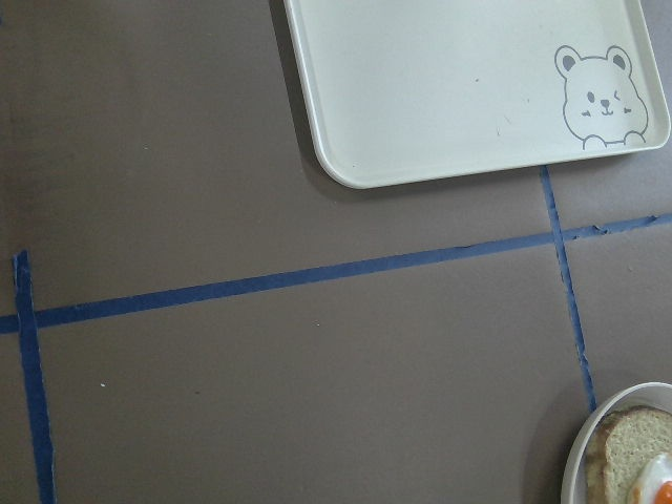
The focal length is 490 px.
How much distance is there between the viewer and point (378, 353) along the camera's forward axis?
1.141 ft

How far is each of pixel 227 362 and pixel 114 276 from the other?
0.086 metres

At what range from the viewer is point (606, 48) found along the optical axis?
477 mm

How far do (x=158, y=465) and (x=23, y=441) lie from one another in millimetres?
73

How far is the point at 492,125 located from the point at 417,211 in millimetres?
109

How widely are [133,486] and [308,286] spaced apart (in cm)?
15.8

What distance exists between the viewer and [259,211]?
1.081 ft

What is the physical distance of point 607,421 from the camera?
0.395m

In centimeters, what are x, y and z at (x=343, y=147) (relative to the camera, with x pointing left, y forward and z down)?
(-0.5, 35.7, -7.8)

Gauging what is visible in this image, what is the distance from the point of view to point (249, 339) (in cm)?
31.6

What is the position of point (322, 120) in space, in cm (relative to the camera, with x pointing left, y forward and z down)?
(1.0, 35.2, -9.7)

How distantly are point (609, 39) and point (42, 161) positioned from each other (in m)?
0.509

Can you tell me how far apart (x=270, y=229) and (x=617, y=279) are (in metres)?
0.324

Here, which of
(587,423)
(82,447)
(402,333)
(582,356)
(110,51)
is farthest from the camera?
(582,356)

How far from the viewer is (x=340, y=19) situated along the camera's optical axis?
371 mm

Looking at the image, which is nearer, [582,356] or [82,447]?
[82,447]

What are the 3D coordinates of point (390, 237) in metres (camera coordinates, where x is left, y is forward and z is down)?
(-0.040, 0.363, -0.013)

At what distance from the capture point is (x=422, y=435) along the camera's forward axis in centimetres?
35.2

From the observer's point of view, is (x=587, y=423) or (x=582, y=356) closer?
(x=587, y=423)

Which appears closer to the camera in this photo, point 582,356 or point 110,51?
point 110,51

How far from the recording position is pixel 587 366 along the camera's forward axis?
41.8 centimetres

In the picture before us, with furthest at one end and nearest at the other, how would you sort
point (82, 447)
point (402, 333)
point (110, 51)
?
point (402, 333) → point (110, 51) → point (82, 447)

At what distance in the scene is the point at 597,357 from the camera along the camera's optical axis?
42.4 centimetres
